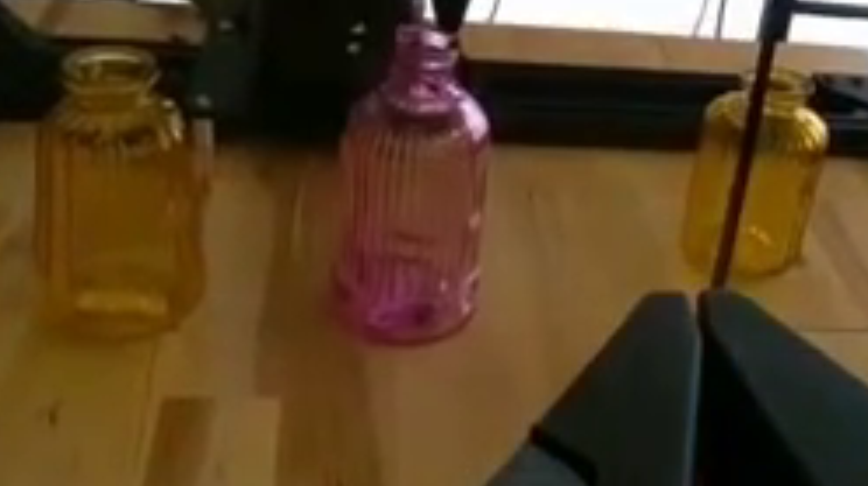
Query: How wide must the gripper open to fit around the amber vase at [124, 159]? Round it.
Result: 6 centimeters
Query: How wide must the gripper open to fit around the ribbed pink vase at [418, 138]? Round it.
Result: 6 centimeters
Query: How long is the amber vase at [124, 159], as best you can tell? Round it.
Result: 12 centimeters
Query: distance camera the ribbed pink vase at [418, 138]
Round it.
Result: 46 centimeters
Query: I'm curious how long the ribbed pink vase at [418, 138] is. Round it.
Result: 13 centimeters
